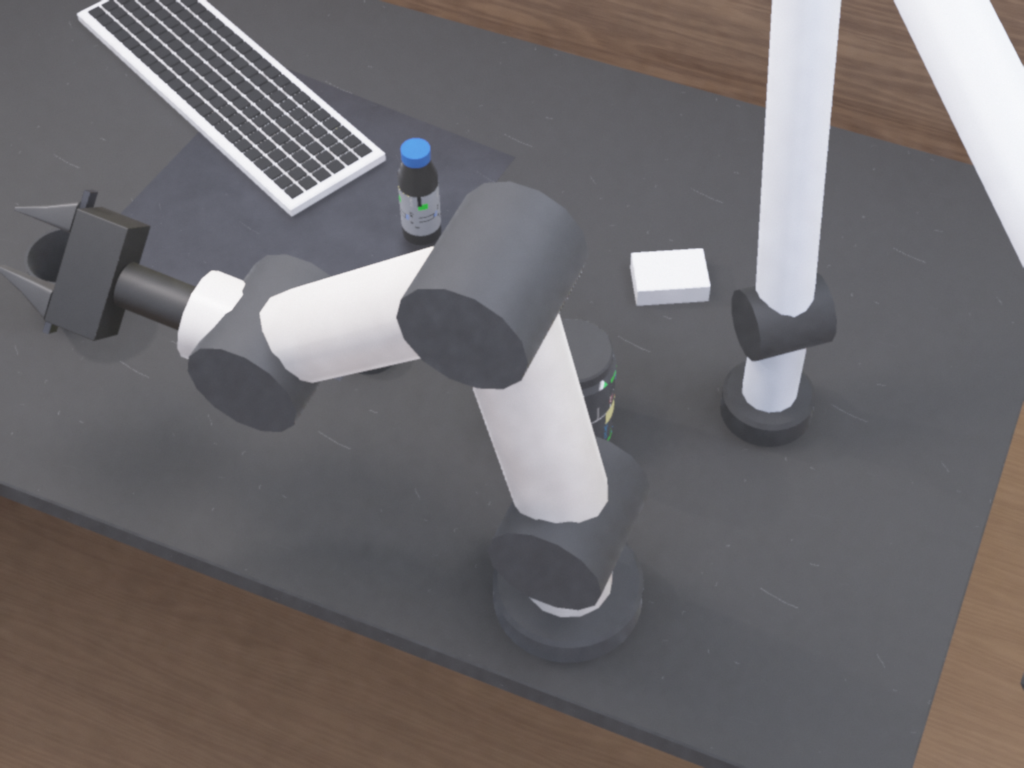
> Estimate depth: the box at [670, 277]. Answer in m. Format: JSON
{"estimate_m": 1.69}
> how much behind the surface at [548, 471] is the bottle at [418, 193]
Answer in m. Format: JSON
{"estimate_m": 0.41}
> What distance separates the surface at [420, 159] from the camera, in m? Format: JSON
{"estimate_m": 1.67}
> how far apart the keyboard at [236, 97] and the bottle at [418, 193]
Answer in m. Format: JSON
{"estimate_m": 0.31}
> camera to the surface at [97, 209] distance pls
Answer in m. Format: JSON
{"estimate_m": 1.41}
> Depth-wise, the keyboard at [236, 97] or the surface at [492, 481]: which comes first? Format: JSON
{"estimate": "surface at [492, 481]"}
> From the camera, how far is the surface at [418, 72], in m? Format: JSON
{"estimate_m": 1.93}
